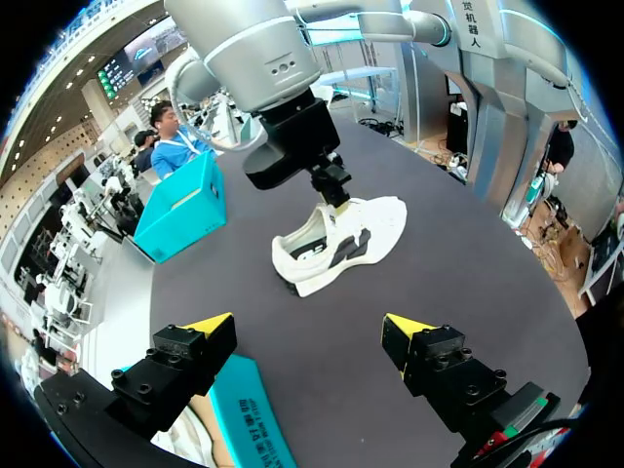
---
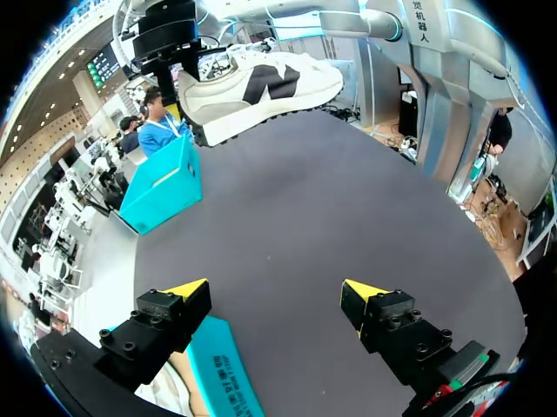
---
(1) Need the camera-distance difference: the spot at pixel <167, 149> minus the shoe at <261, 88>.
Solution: The distance from the camera to the spot at pixel <167, 149> exceeds that to the shoe at <261, 88> by 531 mm.
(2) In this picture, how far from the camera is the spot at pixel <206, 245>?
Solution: The spot at pixel <206, 245> is at a depth of 464 mm.
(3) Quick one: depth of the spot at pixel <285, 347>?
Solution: Along the camera's viewing axis, the spot at pixel <285, 347> is 270 mm out.
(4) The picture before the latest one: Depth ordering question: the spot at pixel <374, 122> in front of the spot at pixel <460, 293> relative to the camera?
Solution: Nope.
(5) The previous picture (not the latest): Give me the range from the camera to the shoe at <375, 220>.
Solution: From where the picture was taken, the shoe at <375, 220> is about 361 mm away.
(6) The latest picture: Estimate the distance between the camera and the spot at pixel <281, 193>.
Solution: From where the picture was taken, the spot at pixel <281, 193> is about 509 mm away.
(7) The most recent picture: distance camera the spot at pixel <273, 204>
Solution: The z-distance from the camera to the spot at pixel <273, 204> is 491 mm.
